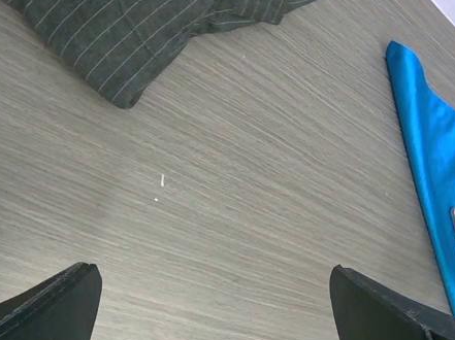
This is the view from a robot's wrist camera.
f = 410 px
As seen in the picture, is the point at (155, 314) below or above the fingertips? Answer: below
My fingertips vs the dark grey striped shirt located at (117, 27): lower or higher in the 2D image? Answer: lower
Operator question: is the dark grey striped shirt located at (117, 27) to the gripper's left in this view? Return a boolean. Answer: true
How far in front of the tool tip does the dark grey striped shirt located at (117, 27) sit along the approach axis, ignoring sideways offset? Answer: 8.2 inches
